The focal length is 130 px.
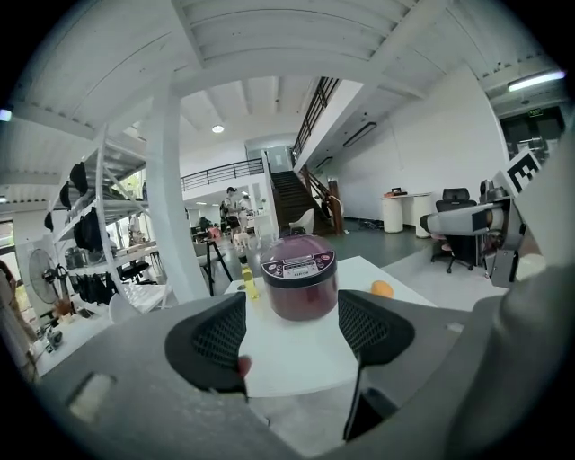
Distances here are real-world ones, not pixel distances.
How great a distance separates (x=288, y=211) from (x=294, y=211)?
163mm

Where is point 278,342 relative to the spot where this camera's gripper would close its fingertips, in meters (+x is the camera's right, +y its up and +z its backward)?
(-0.042, -0.291, -0.216)

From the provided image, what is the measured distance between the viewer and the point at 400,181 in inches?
90.60

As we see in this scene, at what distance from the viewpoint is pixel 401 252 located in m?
1.585

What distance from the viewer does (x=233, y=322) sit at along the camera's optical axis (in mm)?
69

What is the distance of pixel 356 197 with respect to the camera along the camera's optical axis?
12.877 ft

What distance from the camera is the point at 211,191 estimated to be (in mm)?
5527

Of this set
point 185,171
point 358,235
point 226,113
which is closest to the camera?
point 358,235

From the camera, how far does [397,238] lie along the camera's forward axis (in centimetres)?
208.4

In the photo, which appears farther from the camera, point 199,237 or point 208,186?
point 208,186

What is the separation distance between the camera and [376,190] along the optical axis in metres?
3.030

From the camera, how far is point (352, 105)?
1.641m

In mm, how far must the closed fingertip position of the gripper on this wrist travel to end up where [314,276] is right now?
221

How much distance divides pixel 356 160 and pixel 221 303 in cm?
442.1

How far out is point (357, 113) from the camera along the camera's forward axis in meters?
2.120

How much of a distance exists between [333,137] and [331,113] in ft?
3.583

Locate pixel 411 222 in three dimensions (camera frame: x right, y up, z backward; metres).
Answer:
(2.509, 0.074, -2.250)

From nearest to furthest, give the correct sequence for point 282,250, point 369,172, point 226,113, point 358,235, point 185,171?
point 282,250 → point 358,235 → point 369,172 → point 226,113 → point 185,171

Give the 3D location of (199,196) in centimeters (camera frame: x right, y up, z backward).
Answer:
(-413.3, 135.8, -545.1)

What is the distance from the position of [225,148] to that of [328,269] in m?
6.817

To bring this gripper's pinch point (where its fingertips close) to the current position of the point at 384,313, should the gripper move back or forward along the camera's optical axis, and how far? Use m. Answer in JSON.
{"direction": "back", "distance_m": 0.063}

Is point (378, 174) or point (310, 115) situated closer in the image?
point (378, 174)

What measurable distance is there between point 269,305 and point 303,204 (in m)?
3.943

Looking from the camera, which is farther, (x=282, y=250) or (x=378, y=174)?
(x=378, y=174)

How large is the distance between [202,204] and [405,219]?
23.995ft

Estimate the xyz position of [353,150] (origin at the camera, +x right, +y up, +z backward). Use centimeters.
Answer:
(188.0, 222.5, -347.1)

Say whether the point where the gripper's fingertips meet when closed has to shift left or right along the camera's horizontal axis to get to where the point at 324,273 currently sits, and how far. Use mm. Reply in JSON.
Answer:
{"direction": "right", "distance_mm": 80}
